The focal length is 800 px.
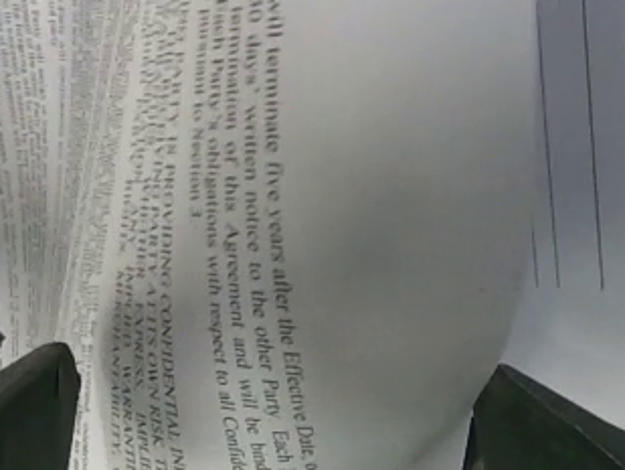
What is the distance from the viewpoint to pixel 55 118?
9.16 inches

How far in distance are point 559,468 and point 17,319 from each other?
214mm

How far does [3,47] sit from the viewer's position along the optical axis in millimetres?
239

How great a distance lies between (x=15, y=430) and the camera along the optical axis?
0.373ft

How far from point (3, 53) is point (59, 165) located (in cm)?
3.9

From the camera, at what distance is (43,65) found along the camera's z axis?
23.1 centimetres

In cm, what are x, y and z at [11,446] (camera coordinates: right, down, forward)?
(-4.4, 3.1, 11.2)

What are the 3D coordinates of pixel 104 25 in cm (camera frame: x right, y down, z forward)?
(-5.4, -5.4, 20.7)

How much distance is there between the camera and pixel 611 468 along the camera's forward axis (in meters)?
0.09

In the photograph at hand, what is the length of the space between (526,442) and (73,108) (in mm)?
163

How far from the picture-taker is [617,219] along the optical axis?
15.5 cm

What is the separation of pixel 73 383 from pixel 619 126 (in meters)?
0.11

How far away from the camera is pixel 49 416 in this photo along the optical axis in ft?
0.43

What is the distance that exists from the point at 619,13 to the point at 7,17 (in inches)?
6.77

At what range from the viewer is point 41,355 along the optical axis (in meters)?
0.14

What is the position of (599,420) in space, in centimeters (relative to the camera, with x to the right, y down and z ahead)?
(4.0, 2.6, 11.1)

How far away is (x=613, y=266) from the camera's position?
158 mm
